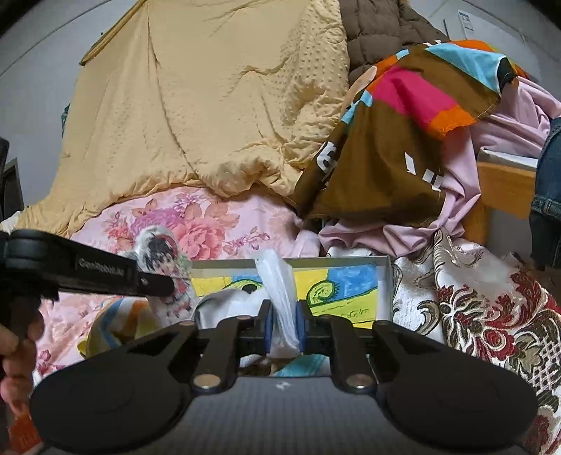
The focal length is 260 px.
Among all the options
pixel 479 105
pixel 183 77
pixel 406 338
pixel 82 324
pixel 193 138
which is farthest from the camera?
pixel 183 77

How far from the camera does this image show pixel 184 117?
2.240 ft

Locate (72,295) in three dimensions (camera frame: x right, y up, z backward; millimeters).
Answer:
(-421, -104, -383)

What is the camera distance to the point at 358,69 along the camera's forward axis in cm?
48.2

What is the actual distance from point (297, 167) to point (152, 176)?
363 mm

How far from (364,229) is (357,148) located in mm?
120

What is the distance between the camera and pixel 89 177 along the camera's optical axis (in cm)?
64.6

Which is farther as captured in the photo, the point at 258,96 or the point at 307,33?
the point at 258,96

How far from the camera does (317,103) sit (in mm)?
525

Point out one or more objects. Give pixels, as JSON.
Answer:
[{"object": "crinkled clear plastic bag", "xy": [276, 280]}]

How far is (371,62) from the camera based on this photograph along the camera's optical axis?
45.6cm

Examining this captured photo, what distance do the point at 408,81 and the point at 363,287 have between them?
30.0 cm

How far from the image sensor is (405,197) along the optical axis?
279 millimetres

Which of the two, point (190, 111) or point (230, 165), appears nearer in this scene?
point (230, 165)

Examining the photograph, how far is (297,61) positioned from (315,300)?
574 millimetres

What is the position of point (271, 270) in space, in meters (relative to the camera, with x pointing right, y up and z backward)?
(-0.007, -0.014, -0.137)

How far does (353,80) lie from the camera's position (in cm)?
49.2

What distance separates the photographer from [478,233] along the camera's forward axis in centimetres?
28.4
